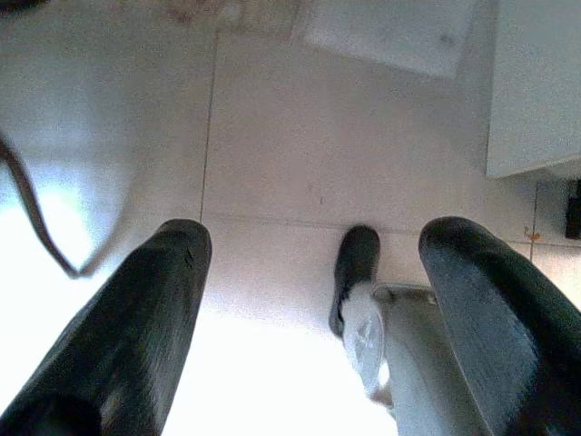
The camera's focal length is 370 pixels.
Question: What's the depth to the spot at [67, 123]?
Answer: Around 62.1 centimeters.

Question: Estimate, in the real 3D scene, the distance from the spot at [22, 316] to the spot at [303, 147].
Answer: Best guess: 56.0 centimeters.

Question: Measure how far the spot at [89, 177] and the spot at [241, 179] are from each other.
Answer: Around 25.8 centimeters.

Question: Tell me the distance from the viewpoint to the spot at [303, 147].
Answer: It's about 61.8 centimeters away.

Question: Let me know the depth of the spot at [241, 179].
Answer: Approximately 62.1 centimeters.

Question: Report the point-to-point distance between the spot at [251, 236] and the spot at [377, 250].
Answer: That's roughly 21.0 centimeters.

Question: Checking: how far is the spot at [89, 177] from my camera right now?
Answer: The spot at [89, 177] sits about 62.1 centimeters away.

